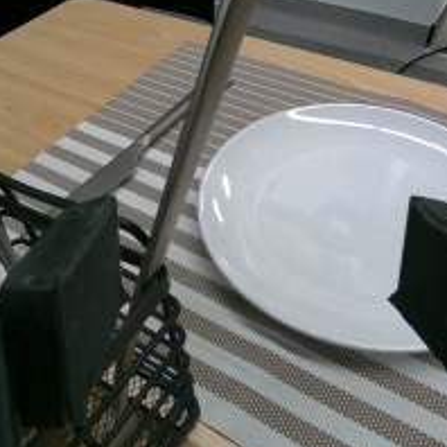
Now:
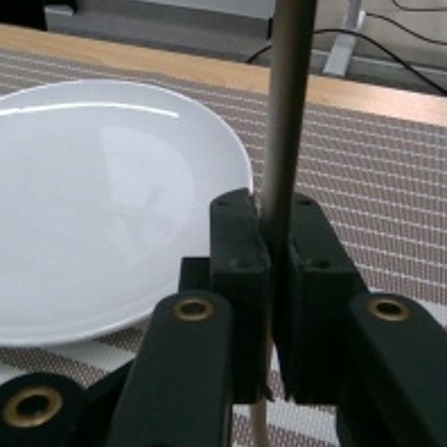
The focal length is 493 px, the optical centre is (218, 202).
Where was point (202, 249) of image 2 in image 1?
out of view
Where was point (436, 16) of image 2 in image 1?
out of view
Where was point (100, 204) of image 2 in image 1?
[385, 226]
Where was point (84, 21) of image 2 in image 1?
hidden
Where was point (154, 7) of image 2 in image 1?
[311, 5]
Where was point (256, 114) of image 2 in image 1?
out of view
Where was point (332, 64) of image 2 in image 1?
out of view
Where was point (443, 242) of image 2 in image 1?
out of view
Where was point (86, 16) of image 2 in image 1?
hidden
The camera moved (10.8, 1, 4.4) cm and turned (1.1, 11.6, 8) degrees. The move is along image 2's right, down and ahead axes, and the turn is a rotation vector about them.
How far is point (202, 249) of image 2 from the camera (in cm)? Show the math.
Same point in image 1: out of view, so can't triangulate
Depth by eye ≈ 24.9 cm
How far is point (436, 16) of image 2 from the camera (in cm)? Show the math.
Same point in image 1: out of view, so can't triangulate
Depth by eye ≈ 192.4 cm
